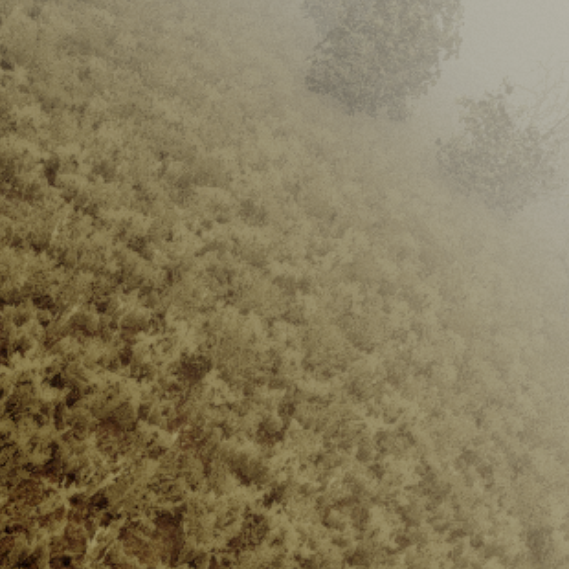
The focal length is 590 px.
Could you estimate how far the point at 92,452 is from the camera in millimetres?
5294

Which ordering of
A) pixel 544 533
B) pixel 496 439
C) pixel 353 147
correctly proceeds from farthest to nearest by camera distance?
1. pixel 353 147
2. pixel 496 439
3. pixel 544 533

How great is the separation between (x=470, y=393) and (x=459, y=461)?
1.46 metres

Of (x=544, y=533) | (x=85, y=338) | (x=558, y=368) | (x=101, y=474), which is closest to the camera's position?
(x=101, y=474)

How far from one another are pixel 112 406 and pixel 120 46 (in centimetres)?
826

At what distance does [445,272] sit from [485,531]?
6.26 m

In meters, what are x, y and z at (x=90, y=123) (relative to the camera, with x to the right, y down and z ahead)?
(-2.73, -2.36, 8.83)

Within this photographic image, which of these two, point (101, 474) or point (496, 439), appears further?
point (496, 439)

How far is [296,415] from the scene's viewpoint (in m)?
7.11

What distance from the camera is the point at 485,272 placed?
14.4 m

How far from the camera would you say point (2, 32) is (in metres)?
9.27

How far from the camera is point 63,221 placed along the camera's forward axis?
22.1ft

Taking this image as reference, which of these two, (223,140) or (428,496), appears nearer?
(428,496)

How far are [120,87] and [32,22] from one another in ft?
6.11

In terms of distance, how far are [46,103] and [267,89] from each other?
6.94 m

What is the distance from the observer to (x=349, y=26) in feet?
56.1

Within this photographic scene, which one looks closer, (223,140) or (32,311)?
(32,311)

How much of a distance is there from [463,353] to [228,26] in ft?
40.6

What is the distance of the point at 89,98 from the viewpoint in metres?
9.52

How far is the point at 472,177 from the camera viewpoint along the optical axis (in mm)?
19127

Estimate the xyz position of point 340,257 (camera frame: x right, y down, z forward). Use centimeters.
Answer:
(108, -51, 1072)

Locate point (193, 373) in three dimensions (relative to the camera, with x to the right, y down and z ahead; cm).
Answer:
(-99, 100, 706)

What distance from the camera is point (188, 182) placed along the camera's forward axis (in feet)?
32.0
